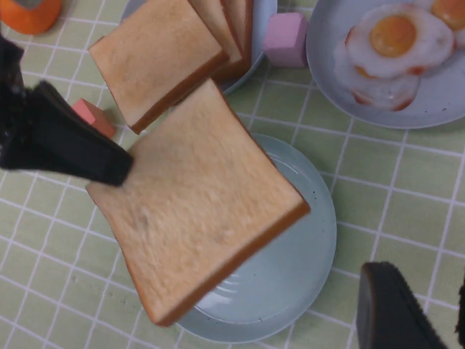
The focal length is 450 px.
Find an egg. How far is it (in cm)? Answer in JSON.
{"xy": [400, 40], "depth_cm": 38.8}
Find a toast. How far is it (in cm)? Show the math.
Pixel: (205, 202)
Endpoints: (124, 256), (258, 146)
Apparent size = √((258 - 124)² + (256 - 146)²) = 173 px
Physical size ≈ 11.5 cm
Depth = focal length × physical size / apparent size = 450 × 11.5 / 173 = 29.9 cm
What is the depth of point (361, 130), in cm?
40.4
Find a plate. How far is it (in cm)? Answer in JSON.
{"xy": [462, 85], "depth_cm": 37.9}
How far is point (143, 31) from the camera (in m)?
0.460
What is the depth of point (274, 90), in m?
0.446
